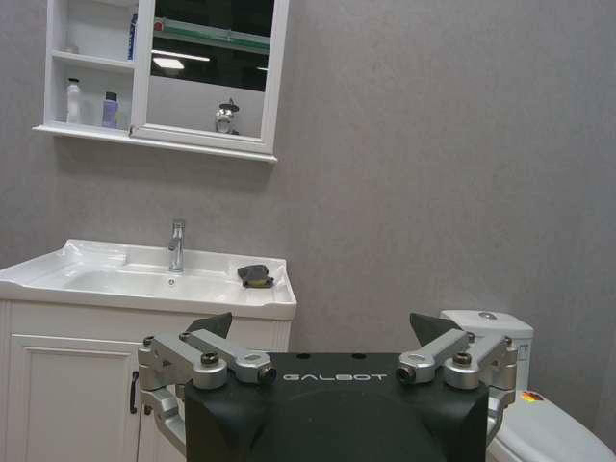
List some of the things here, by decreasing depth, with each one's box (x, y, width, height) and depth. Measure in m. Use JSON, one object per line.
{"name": "silver faucet", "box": [167, 219, 19, 54], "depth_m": 1.237}
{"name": "dark gray cloth", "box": [238, 265, 35, 24], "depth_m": 1.228}
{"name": "white mirror cabinet", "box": [35, 0, 254, 163], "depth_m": 1.206}
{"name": "blue bottle", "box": [102, 91, 16, 37], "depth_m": 1.195}
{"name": "white bottle", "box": [66, 78, 16, 45], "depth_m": 1.177}
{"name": "white sink", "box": [0, 240, 296, 80], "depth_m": 1.160}
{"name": "white toilet", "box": [441, 310, 175, 152], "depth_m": 1.120}

